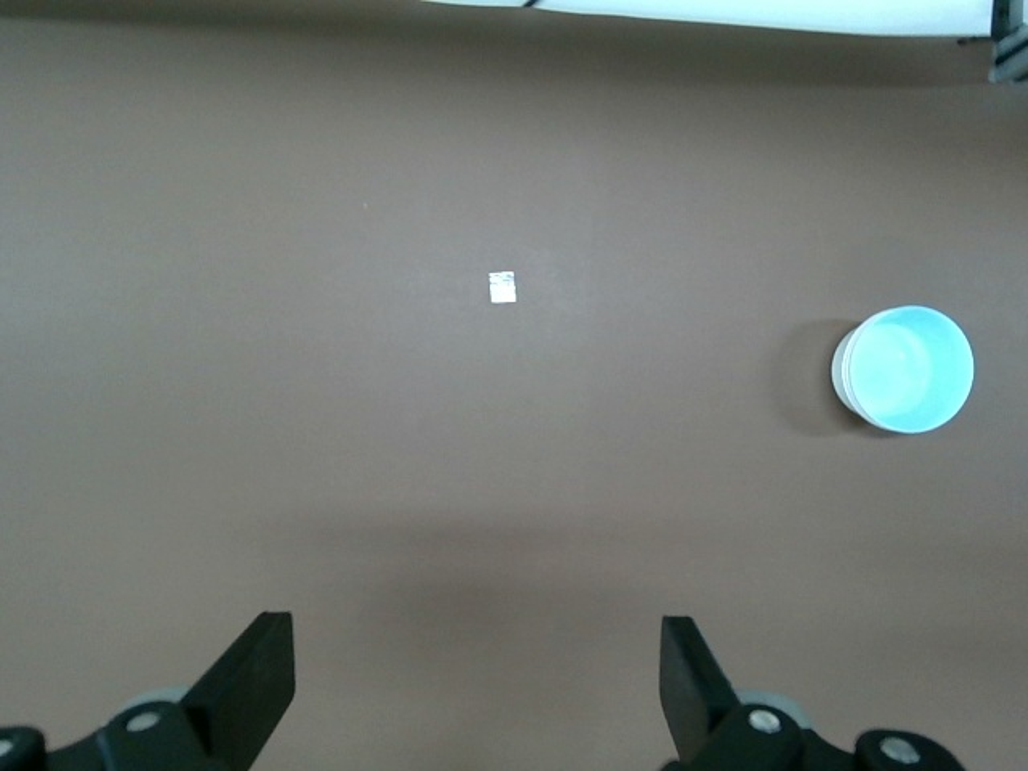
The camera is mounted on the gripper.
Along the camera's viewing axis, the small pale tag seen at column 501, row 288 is 24.7 in out.
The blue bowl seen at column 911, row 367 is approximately 5.0 in in width.
